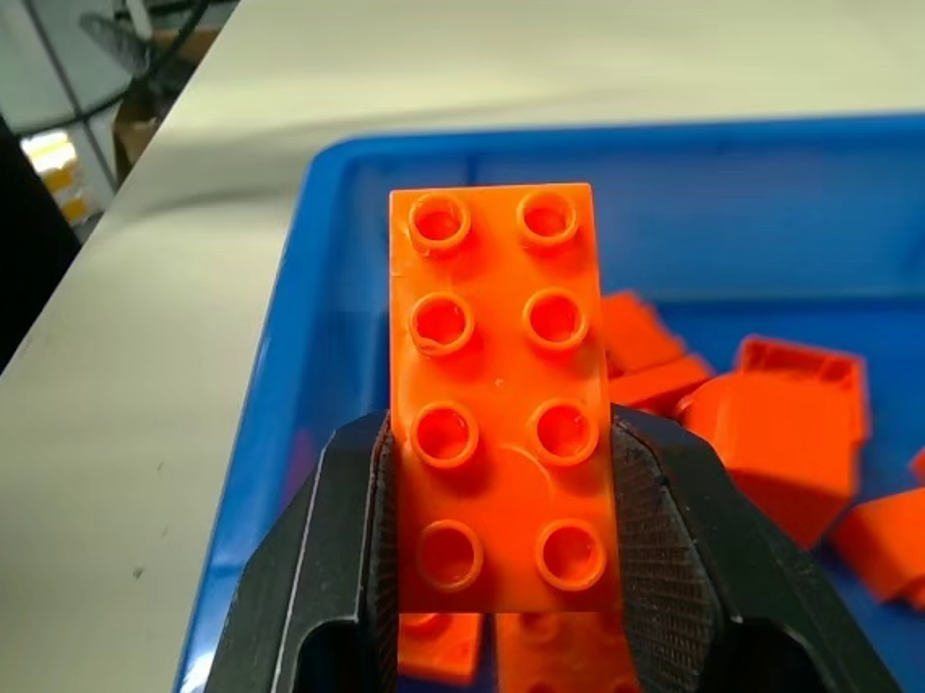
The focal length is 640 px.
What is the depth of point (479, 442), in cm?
8.7
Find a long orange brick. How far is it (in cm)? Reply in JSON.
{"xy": [499, 398], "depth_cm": 8.9}
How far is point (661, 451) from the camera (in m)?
0.074
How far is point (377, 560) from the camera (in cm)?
6.6
